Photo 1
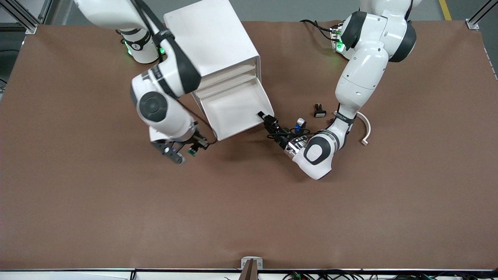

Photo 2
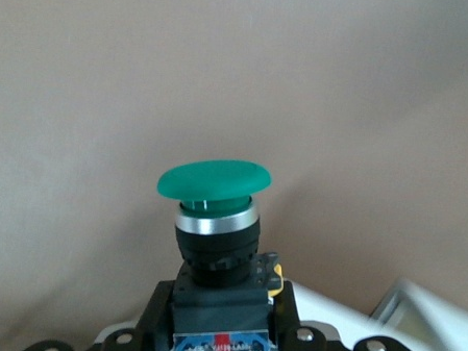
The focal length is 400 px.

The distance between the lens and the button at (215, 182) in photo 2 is 5 inches.
